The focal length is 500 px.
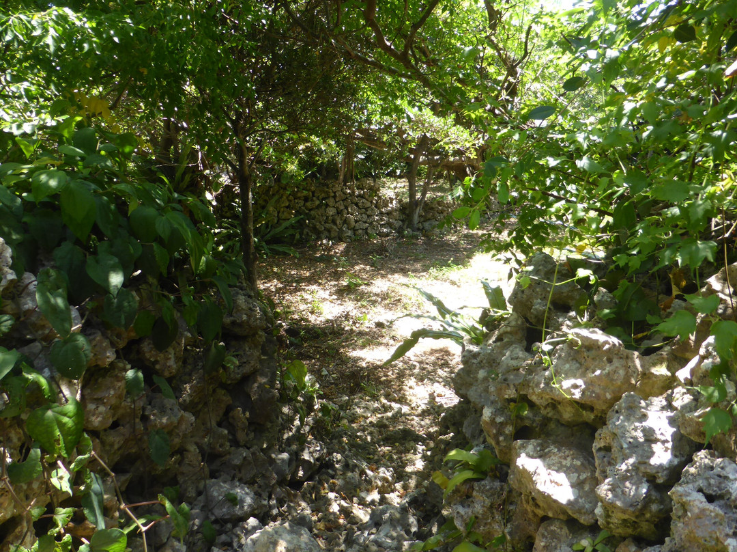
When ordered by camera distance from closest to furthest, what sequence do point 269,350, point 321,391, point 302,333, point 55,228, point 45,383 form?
1. point 45,383
2. point 55,228
3. point 269,350
4. point 321,391
5. point 302,333

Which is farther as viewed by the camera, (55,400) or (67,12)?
(67,12)

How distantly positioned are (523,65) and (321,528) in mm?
4199

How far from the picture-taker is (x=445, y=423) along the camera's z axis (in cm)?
308

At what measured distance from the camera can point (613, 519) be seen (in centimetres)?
160

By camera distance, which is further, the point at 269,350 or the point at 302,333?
the point at 302,333

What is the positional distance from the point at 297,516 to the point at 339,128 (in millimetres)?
4424

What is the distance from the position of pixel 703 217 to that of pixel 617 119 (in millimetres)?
367

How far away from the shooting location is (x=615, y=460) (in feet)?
5.57

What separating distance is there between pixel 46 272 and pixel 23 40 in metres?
1.12

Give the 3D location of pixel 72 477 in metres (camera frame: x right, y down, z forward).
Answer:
(-0.89, 0.61, 1.50)

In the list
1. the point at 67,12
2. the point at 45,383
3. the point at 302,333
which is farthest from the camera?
the point at 302,333

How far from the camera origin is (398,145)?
29.9ft

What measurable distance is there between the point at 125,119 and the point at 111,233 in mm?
3284

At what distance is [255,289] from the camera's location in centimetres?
433

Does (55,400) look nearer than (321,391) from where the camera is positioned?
Yes

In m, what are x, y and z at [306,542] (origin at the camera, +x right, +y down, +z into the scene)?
(-0.25, 1.09, 2.03)

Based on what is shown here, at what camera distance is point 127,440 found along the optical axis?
5.92ft

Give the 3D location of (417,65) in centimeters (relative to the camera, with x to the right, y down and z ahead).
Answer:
(35, -151, 357)

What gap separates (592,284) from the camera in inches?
90.8

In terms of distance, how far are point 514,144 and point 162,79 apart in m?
2.02

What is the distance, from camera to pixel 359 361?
445 cm

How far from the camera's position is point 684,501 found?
1.41m
